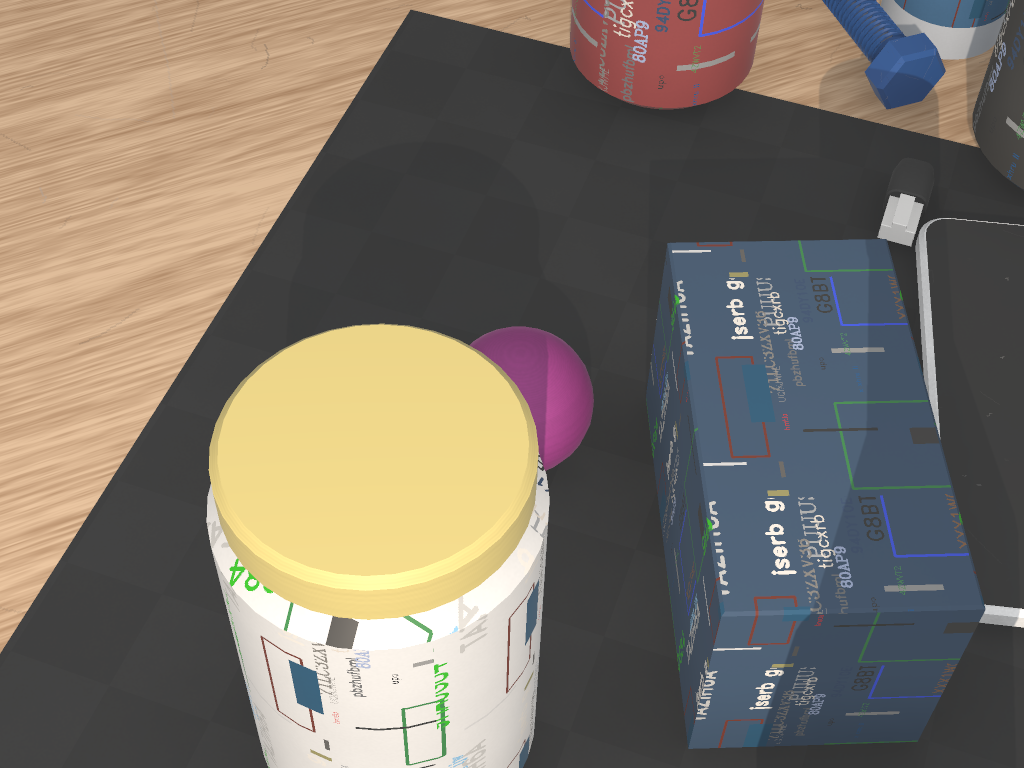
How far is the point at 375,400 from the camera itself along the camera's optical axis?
314 millimetres

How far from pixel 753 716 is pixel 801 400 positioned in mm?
82

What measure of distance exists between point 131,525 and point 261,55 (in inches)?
8.38

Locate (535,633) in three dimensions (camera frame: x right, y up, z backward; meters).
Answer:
(0.005, -0.056, -0.345)

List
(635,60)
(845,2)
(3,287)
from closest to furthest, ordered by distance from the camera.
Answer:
(3,287) < (635,60) < (845,2)

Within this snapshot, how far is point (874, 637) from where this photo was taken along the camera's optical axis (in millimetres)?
359

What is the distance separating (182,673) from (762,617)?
163 mm

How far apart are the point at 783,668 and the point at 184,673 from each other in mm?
162

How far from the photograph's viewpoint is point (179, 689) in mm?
412

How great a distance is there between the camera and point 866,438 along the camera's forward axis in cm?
38.0

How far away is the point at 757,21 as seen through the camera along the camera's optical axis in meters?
0.546

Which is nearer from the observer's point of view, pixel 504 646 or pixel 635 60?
pixel 504 646

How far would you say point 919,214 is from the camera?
516 mm

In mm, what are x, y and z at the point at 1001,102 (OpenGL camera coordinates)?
(167, 96, -522)

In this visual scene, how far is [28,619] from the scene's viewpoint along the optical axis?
1.392ft

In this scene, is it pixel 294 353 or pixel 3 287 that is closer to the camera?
pixel 294 353

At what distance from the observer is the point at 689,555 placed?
39.4 cm
